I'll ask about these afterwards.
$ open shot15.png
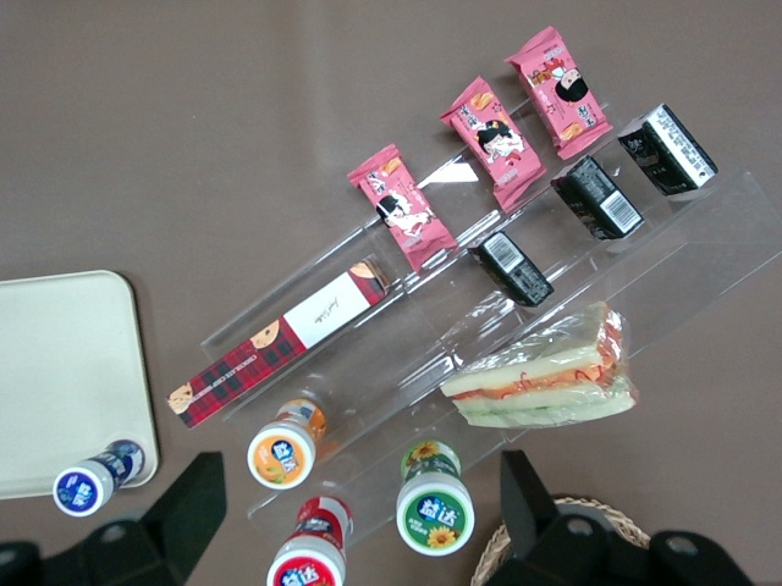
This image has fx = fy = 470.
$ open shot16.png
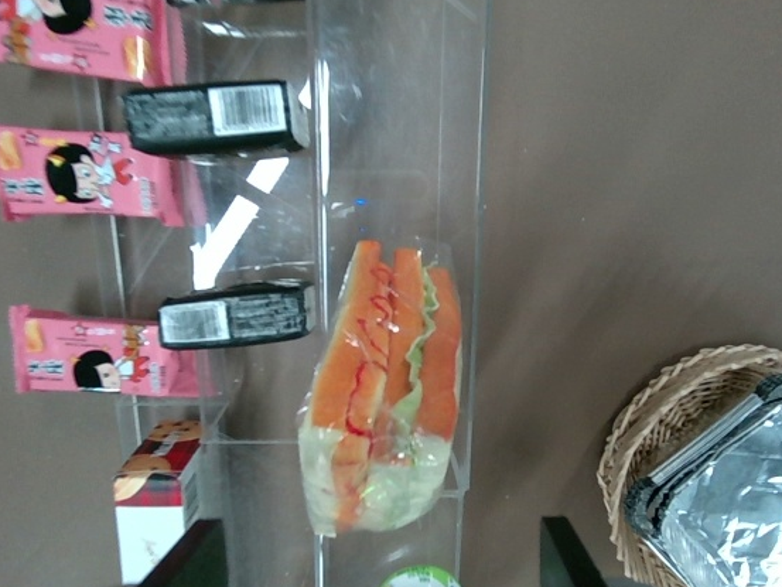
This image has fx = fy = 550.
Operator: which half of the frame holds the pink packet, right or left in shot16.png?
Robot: Left.
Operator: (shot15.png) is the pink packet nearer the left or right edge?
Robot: Right.
